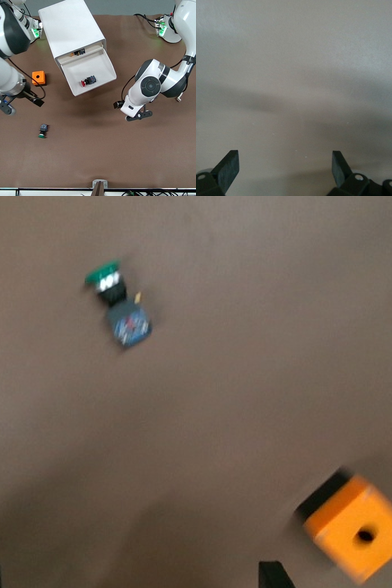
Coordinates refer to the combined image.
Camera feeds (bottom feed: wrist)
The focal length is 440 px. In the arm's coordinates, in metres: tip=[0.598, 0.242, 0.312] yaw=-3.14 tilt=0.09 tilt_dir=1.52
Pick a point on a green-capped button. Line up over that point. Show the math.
Green-capped button: pixel (118, 302)
Spot straight below the gripper: (148, 408)
Gap right in the image ≈ -0.028 m
Gap up in the image ≈ 0.111 m
Image right, in the arm's axes = (cos(yaw), sin(yaw)) = (cos(-3.14), sin(-3.14)) = (-1.000, -0.002)
Image up, in the arm's axes = (-sin(yaw), cos(yaw)) = (0.002, -1.000)
Move = gap right × image right + gap up × image up = -0.028 × (-1.000, -0.002) + 0.111 × (0.002, -1.000) = (0.028, -0.111) m
New position = tip + move = (0.598, 0.242) + (0.028, -0.111) = (0.626, 0.131) m
Length of the move = √(0.028² + (-0.111)²) = 0.114 m
Lined up already (within 0.02 m)? 0.114 ≥ 0.02, so no
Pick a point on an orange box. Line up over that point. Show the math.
Orange box: pixel (359, 528)
Spot straight below the gripper: (148, 408)
Gap right in the image ≈ 0.218 m
Gap up in the image ≈ -0.119 m
Image right, in the arm's axes = (cos(yaw), sin(yaw)) = (cos(-3.14), sin(-3.14)) = (-1.000, -0.002)
Image up, in the arm's axes = (-sin(yaw), cos(yaw)) = (0.002, -1.000)
Move = gap right × image right + gap up × image up = 0.218 × (-1.000, -0.002) + (-0.119) × (0.002, -1.000) = (-0.218, 0.119) m
New position = tip + move = (0.598, 0.242) + (-0.218, 0.119) = (0.380, 0.361) m
Length of the move = √((-0.218)² + 0.119²) = 0.248 m
Lined up already (within 0.02 m)? 0.248 ≥ 0.02, so no
